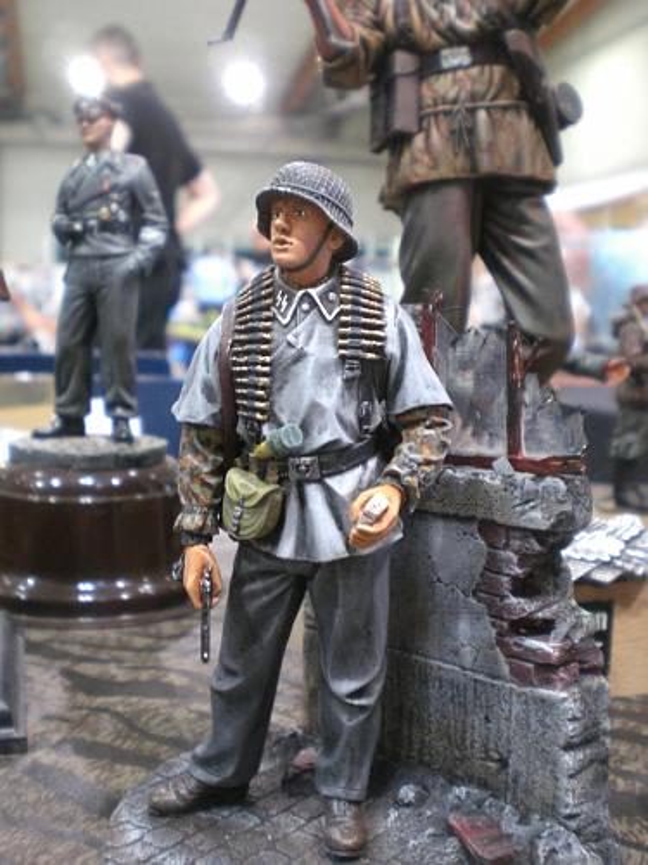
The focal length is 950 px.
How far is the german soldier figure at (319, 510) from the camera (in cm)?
16.8
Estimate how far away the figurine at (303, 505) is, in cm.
16.8
